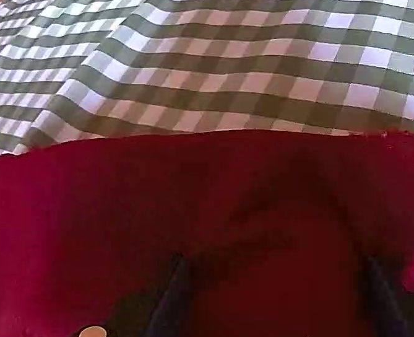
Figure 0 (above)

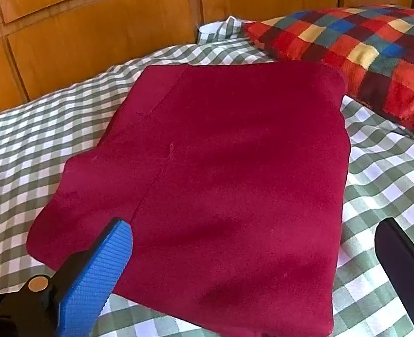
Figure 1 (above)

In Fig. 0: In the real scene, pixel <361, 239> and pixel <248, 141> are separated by 6 cm, point to point.
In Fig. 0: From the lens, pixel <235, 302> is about 11 cm away.
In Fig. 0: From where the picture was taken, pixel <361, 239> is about 11 cm away.
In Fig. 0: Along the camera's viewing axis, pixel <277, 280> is 11 cm out.
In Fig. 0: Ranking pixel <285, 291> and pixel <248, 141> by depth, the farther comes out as pixel <248, 141>.
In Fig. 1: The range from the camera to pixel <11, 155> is 35 cm.
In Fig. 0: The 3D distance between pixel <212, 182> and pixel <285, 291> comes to 5 cm.
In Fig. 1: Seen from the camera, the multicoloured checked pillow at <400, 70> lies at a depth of 28 cm.
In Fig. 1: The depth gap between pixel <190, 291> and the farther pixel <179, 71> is 15 cm.
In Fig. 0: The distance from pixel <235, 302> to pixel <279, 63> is 14 cm.
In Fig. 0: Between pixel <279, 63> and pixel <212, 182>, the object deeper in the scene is pixel <279, 63>.
